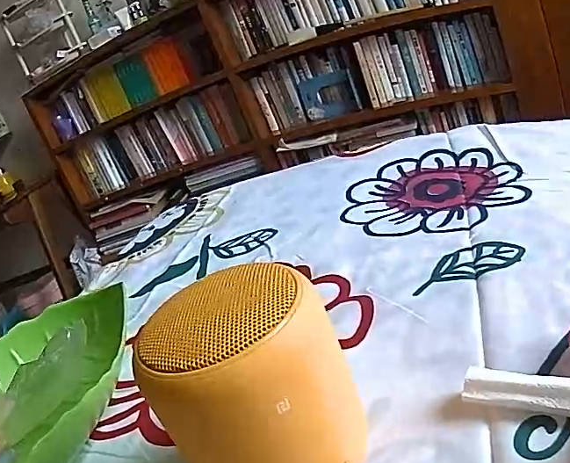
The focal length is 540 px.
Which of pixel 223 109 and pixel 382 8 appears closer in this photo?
pixel 382 8

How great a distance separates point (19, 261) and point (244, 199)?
2339 millimetres

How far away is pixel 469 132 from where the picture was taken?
0.482 meters

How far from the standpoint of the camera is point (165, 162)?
1894 mm

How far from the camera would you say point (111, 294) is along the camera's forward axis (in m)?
0.351

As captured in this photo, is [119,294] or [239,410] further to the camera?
[119,294]

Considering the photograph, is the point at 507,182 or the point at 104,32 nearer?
the point at 507,182

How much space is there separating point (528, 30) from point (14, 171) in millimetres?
2101

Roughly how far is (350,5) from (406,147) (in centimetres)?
115.3

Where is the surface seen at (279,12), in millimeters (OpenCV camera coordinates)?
(-16, -677, 1560)

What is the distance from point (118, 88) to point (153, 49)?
20.5 centimetres

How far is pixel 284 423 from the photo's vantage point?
0.530 feet

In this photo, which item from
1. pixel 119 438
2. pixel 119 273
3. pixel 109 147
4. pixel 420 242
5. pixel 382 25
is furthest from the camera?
pixel 109 147

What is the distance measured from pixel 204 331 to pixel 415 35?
1495mm

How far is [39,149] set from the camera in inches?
84.74

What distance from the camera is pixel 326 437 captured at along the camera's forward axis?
0.172 m

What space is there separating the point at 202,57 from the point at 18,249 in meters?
1.452

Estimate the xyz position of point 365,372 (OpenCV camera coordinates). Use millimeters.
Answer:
(38, 66, 246)

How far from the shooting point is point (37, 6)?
170.2cm

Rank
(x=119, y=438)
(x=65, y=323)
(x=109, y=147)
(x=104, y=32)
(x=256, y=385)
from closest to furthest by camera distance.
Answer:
(x=256, y=385) < (x=119, y=438) < (x=65, y=323) < (x=104, y=32) < (x=109, y=147)

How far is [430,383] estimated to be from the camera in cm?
22.6

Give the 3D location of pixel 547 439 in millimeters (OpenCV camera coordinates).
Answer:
(99, 72, 174)

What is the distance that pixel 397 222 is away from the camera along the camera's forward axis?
377 millimetres
